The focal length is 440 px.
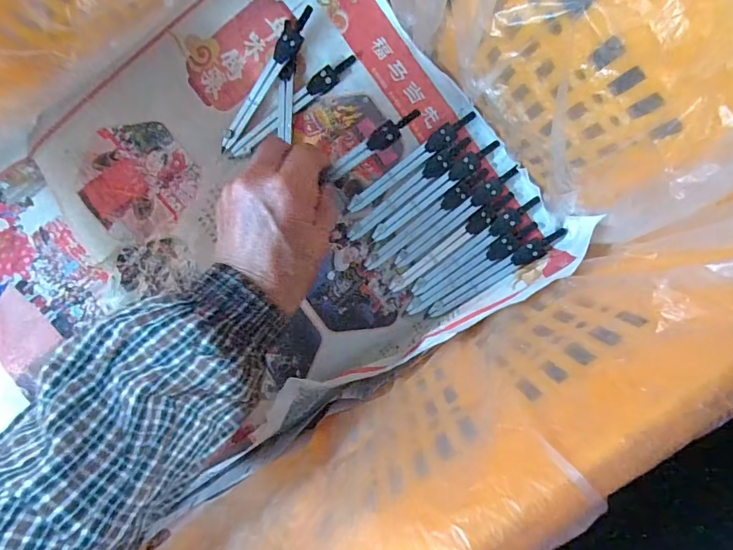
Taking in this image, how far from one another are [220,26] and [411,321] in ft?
0.847

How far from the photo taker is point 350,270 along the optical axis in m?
0.339

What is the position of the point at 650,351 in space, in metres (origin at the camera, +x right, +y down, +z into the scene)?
(0.101, 0.027, 0.158)

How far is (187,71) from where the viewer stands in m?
0.322

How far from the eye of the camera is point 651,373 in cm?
14.8

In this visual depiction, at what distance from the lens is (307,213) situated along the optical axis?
25.4 cm

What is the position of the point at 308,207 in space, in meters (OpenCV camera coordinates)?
(-0.033, -0.039, 0.255)

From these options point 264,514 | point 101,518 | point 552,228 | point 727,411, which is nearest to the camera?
point 727,411

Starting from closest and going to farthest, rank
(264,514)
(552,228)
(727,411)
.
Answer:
(727,411) < (264,514) < (552,228)

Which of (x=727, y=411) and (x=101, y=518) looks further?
(x=101, y=518)

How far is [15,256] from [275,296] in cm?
23.1

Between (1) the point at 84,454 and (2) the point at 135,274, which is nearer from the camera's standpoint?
(1) the point at 84,454

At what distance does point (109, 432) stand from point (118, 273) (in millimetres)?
165

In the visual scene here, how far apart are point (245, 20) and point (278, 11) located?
2.5 cm

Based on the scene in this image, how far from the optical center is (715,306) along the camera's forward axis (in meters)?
0.153

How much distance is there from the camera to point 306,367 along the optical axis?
34.0 cm

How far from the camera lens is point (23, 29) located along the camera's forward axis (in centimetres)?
24.2

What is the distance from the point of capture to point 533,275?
0.943ft

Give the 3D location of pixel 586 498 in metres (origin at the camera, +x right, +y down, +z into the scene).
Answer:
(0.068, 0.069, 0.136)

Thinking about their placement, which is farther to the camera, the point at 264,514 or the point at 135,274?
the point at 135,274

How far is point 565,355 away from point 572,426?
47mm

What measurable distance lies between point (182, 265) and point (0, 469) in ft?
0.569

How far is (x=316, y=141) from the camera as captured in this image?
32.4cm
